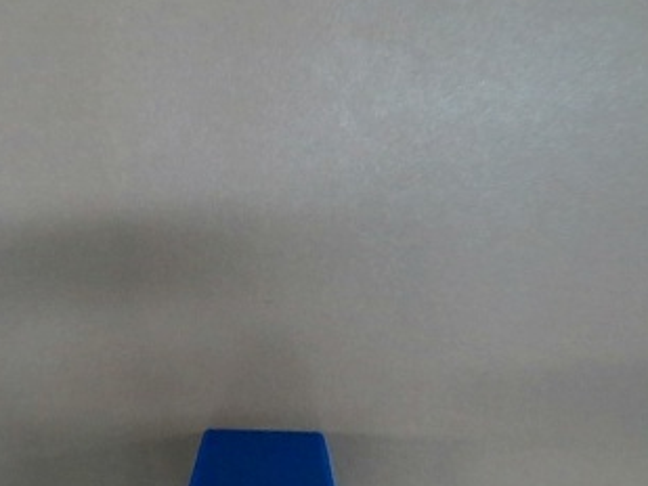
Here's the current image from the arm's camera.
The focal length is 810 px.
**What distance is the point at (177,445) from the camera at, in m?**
Around 0.299 meters.

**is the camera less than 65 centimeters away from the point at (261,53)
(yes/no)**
yes

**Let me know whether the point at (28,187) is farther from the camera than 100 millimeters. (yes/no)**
yes

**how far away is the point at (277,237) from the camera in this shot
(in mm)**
Close to 295 millimeters.

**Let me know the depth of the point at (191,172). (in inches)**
Looks like 11.4 inches.

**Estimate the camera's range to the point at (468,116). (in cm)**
Roughly 29.6 centimeters.

